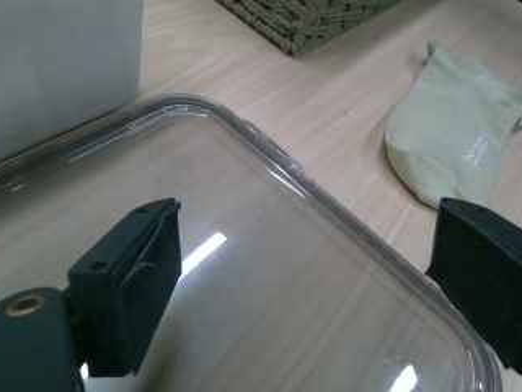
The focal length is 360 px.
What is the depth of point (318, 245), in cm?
16.2
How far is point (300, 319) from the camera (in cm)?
14.0
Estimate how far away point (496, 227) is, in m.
0.081
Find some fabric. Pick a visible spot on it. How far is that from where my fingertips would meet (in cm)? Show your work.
Where the fingertips would meet: pixel (303, 219), depth ≈ 11.4 cm
Fabric: pixel (460, 110), depth ≈ 25.9 cm
Ahead = object depth − fingertip depth = 25.9 − 11.4 = 14.5 cm
Right of the fingertips ≈ 12.8 cm
Down from the fingertips ≈ -7.1 cm
Total distance = √(ahead² + right² + down²) = √(14.5² + 12.8² + (-7.1)²) = 20.6 cm
